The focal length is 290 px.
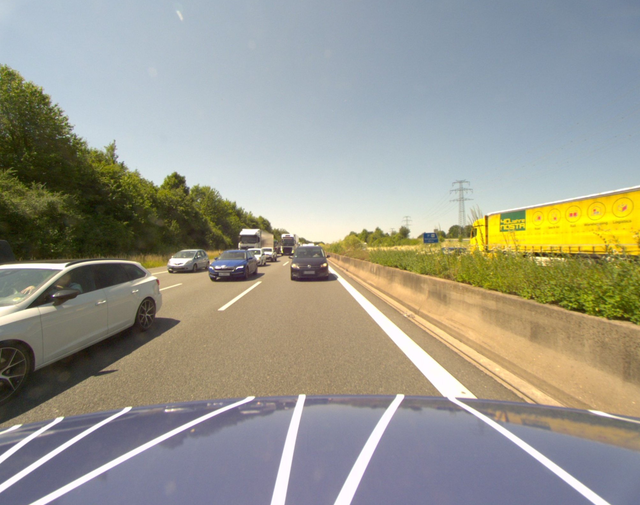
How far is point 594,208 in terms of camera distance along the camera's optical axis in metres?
14.9

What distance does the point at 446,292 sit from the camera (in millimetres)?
5553

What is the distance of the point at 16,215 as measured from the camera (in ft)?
49.8

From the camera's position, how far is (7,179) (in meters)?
16.6

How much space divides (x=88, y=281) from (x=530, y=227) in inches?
875

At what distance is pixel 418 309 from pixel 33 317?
6.58 metres

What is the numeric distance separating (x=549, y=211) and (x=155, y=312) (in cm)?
2063

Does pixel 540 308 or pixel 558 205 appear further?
pixel 558 205

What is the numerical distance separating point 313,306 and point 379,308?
5.90ft

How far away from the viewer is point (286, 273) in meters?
17.7

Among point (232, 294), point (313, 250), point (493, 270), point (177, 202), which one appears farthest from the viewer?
point (177, 202)

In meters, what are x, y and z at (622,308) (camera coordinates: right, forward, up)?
(2.76, 2.85, -0.51)

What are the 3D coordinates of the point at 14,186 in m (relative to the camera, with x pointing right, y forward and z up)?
(-19.18, 16.95, 4.14)

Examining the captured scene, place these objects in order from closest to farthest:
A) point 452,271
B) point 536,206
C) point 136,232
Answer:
1. point 452,271
2. point 536,206
3. point 136,232

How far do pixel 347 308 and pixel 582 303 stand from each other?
17.2ft

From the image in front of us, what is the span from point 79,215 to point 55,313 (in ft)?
71.3

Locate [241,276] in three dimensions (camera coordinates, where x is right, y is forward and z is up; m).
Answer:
(-3.68, 13.30, -1.12)

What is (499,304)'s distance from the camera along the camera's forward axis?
4.32 meters

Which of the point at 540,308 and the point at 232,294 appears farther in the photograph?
the point at 232,294

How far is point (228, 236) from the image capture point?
60446 mm

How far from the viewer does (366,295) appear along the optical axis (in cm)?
990

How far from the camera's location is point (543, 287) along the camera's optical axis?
12.0 ft
